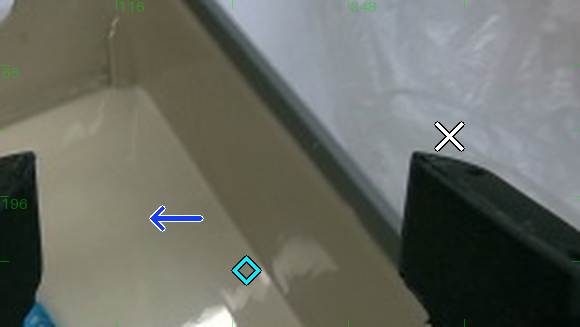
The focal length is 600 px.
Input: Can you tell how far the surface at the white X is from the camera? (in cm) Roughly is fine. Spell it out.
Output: thirty centimetres
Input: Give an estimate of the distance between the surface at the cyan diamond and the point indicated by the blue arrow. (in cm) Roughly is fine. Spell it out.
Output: five centimetres
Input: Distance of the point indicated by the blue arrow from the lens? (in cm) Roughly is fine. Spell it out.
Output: twenty-five centimetres
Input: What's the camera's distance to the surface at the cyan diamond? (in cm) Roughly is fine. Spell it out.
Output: twenty-four centimetres
